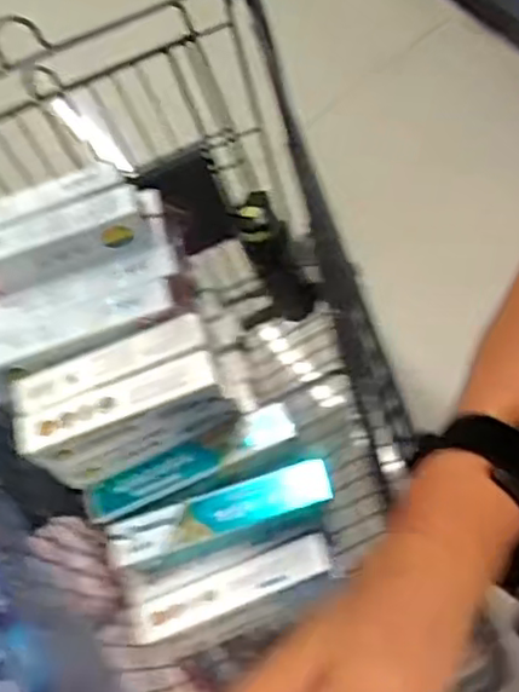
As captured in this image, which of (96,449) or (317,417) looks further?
(317,417)

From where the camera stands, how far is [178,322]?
0.859 metres

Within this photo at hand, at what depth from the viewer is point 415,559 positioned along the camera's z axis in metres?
0.298

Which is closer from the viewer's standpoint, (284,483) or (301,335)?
(284,483)

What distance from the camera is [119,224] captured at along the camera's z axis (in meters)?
0.862

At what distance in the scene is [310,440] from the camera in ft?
3.511

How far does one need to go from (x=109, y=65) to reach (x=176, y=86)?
0.273ft

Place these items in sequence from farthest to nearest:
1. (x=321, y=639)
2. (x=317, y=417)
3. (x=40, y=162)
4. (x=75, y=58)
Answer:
(x=317, y=417) > (x=40, y=162) > (x=75, y=58) > (x=321, y=639)

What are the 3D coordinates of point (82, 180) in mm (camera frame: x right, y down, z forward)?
(-198, -186, 878)

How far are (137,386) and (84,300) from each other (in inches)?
5.26

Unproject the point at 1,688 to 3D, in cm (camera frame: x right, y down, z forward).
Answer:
(-24.1, 32.1, 81.1)

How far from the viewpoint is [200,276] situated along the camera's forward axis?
3.780 feet

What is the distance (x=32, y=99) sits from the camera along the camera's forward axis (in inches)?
33.61

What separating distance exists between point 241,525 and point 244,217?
1.203 ft

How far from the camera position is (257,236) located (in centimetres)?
95.4

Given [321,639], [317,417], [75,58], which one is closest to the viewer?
[321,639]

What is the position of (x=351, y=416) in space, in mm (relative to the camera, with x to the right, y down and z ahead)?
(127, 96, 1079)

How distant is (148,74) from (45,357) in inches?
13.16

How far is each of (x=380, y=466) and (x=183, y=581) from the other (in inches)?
11.98

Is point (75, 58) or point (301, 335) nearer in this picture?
point (75, 58)

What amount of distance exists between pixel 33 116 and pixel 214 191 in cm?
24.3

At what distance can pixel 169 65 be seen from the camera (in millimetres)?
871

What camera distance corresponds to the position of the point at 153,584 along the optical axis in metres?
0.912
